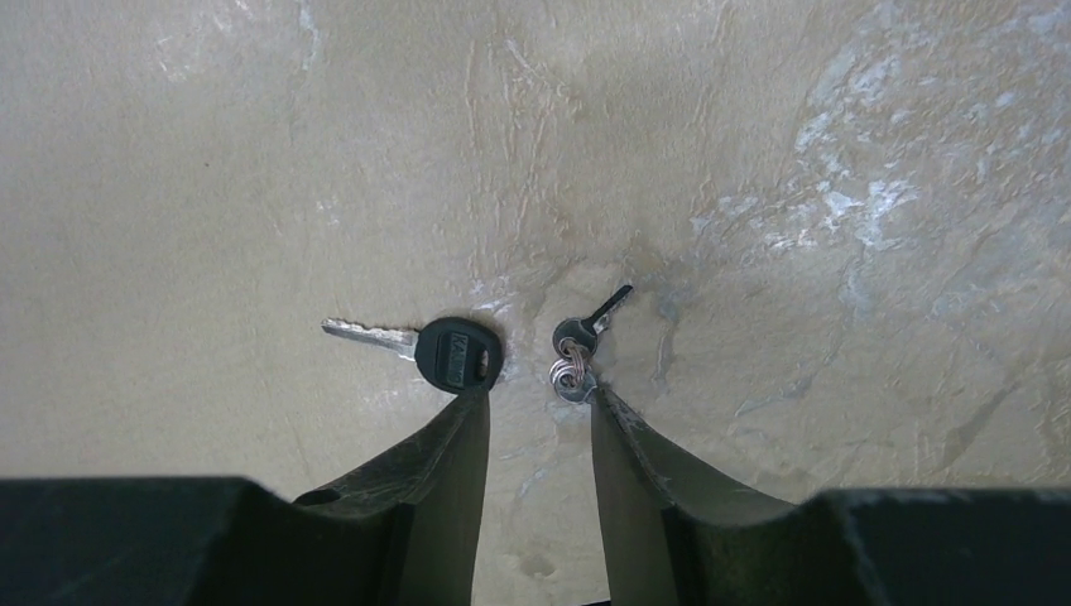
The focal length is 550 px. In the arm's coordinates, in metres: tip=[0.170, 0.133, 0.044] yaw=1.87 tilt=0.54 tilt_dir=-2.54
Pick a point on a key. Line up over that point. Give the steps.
Key: pixel (455, 347)
Going straight down, the gripper lands at: (558, 359)
Error right in the picture: about -0.032 m
Error up in the picture: about 0.005 m
Picture right, in the arm's axes = (cos(yaw), sin(yaw)) = (cos(1.87), sin(1.87)) = (-0.295, 0.956)
Picture up, in the arm's axes = (-sin(yaw), cos(yaw)) = (-0.956, -0.295)
Move = error right * picture right + error up * picture up = -0.032 * (-0.295, 0.956) + 0.005 * (-0.956, -0.295) = (0.005, -0.032) m
Target = tip + move = (0.170, 0.133) + (0.005, -0.032) = (0.175, 0.101) m
Distance to move = sqrt(0.005^2 + (-0.032)^2) = 0.032 m
Lined up already (within 0.02 m)? 0.032 >= 0.02, so no
